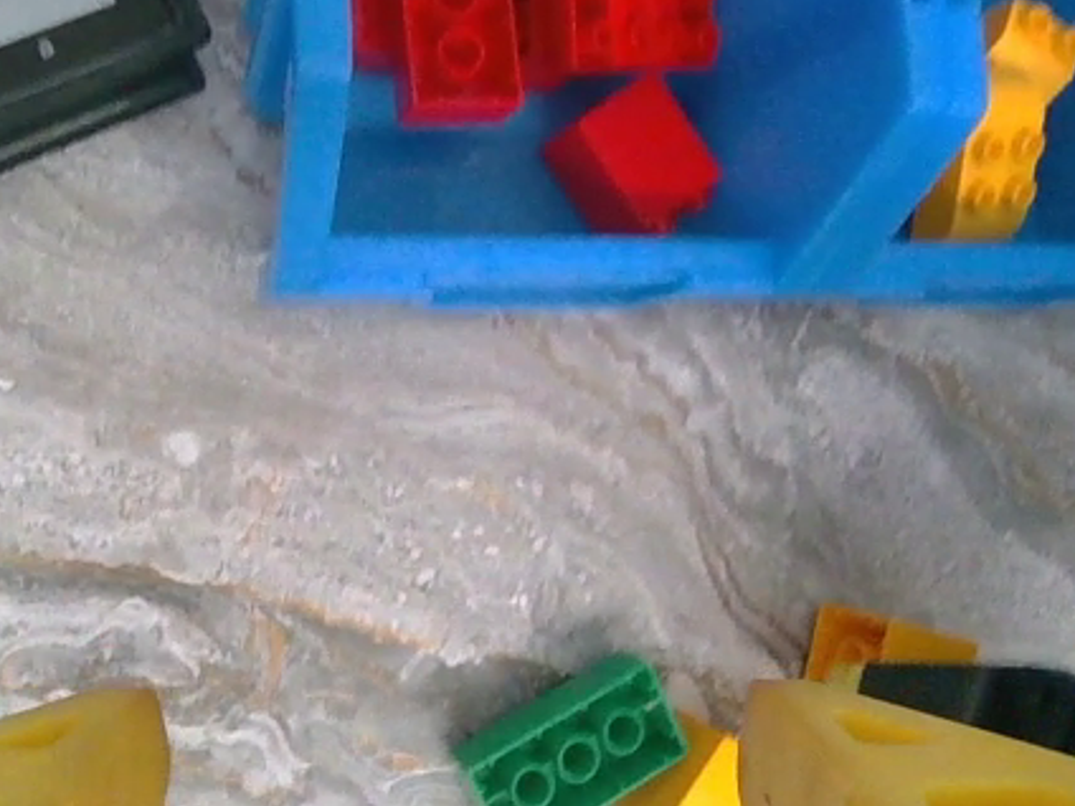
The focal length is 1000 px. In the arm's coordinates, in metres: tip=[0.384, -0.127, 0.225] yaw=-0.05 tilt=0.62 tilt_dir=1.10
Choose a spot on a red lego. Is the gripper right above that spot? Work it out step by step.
Red lego: at (635, 168)
Where the gripper would land: (252, 564)
Offset right in the picture ≈ 0.105 m
Offset up in the picture ≈ 0.115 m
Picture right, in the arm's axes = (cos(yaw), sin(yaw)) = (cos(-0.05), sin(-0.05)) = (0.999, -0.050)
Picture up, in the arm's axes = (-sin(yaw), cos(yaw)) = (0.050, 0.999)
Move = offset right × picture right + offset up × picture up = 0.105 × (0.999, -0.050) + 0.115 × (0.050, 0.999) = (0.111, 0.110) m
New position = tip + move = (0.384, -0.127) + (0.111, 0.110) = (0.495, -0.017) m
Length of the move = √(0.111² + 0.110²) = 0.156 m
Lined up (within 0.02 m)? 0.156 ≥ 0.02, so no
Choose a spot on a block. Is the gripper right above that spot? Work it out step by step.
Block: at (602, 733)
Where the gripper would land: (252, 564)
Offset right in the picture ≈ 0.101 m
Offset up in the picture ≈ -0.051 m
Picture right, in the arm's axes = (cos(yaw), sin(yaw)) = (cos(-0.05), sin(-0.05)) = (0.999, -0.050)
Picture up, in the arm's axes = (-sin(yaw), cos(yaw)) = (0.050, 0.999)
Move = offset right × picture right + offset up × picture up = 0.101 × (0.999, -0.050) + (-0.051) × (0.050, 0.999) = (0.098, -0.056) m
New position = tip + move = (0.384, -0.127) + (0.098, -0.056) = (0.482, -0.183) m
Length of the move = √(0.098² + (-0.056)²) = 0.113 m
Lined up (within 0.02 m)? 0.113 ≥ 0.02, so no
